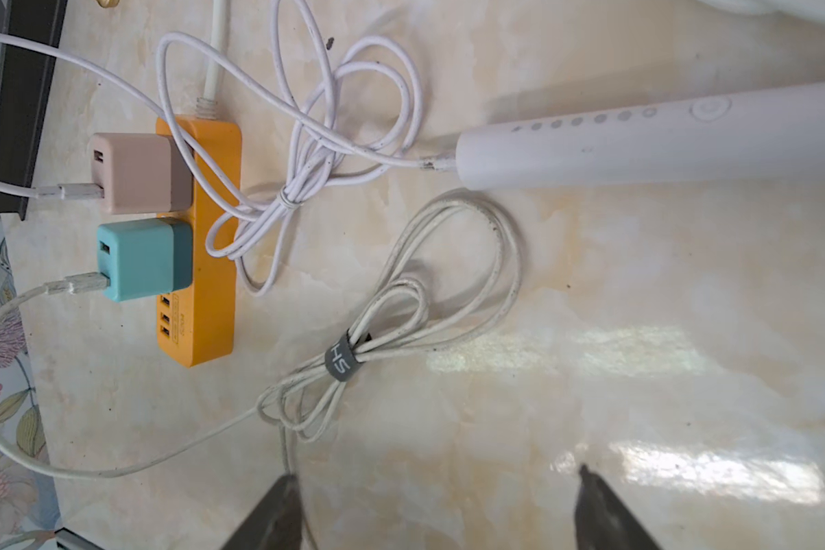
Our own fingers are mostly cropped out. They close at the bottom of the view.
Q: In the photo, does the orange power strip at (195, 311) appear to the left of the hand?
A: yes
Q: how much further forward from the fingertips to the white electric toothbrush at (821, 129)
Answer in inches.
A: 2.4 inches
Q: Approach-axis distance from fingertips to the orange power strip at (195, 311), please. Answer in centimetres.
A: 18.8 centimetres
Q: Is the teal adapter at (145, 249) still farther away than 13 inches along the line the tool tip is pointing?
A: no
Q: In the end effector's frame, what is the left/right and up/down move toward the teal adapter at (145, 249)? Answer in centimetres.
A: left: 17.3 centimetres, then down: 3.4 centimetres
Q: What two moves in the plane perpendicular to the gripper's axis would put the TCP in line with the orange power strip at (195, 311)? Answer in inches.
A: left: 6.4 inches, then down: 3.3 inches
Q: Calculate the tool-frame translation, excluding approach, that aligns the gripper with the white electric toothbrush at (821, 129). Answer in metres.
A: right: 0.102 metres, then up: 0.059 metres
